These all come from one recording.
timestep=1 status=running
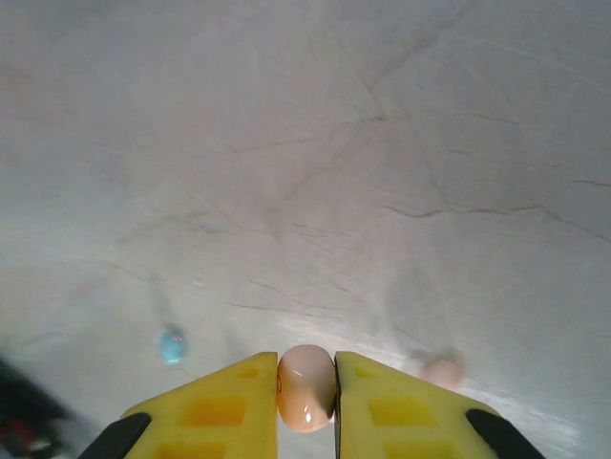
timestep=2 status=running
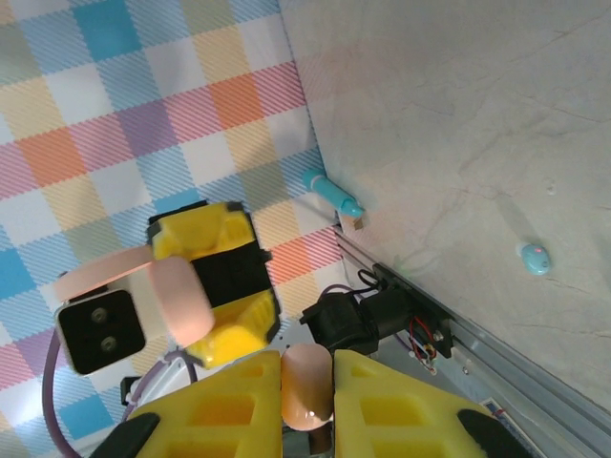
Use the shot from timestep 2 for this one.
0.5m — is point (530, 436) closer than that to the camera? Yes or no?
yes

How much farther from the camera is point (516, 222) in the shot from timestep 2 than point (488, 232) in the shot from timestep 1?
0.117m

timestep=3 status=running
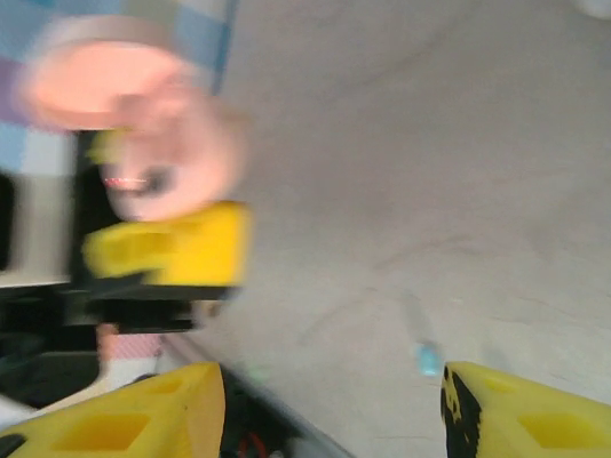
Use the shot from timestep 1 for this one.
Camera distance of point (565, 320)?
~0.155m

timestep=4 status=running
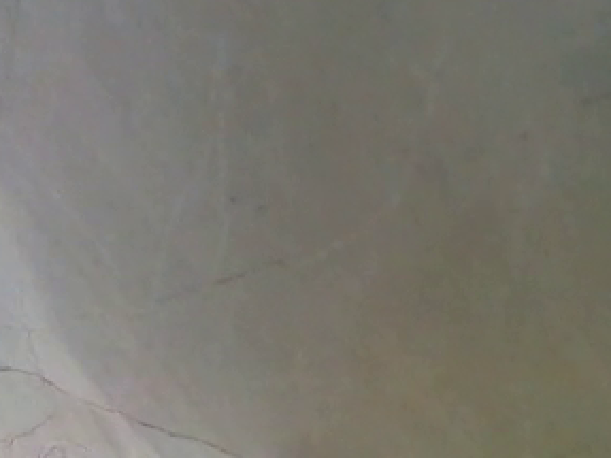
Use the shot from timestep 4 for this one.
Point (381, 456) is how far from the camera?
~0.085m

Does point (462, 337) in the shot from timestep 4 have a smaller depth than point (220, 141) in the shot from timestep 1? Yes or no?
yes

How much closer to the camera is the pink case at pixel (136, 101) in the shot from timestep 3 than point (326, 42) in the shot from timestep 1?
0.050m

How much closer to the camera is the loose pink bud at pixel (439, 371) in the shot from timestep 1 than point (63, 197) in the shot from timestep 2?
0.513m

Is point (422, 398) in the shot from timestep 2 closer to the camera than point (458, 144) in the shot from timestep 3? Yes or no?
yes

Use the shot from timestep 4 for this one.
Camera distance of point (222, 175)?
~0.081m

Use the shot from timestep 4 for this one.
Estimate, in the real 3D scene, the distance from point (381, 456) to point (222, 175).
~0.033m

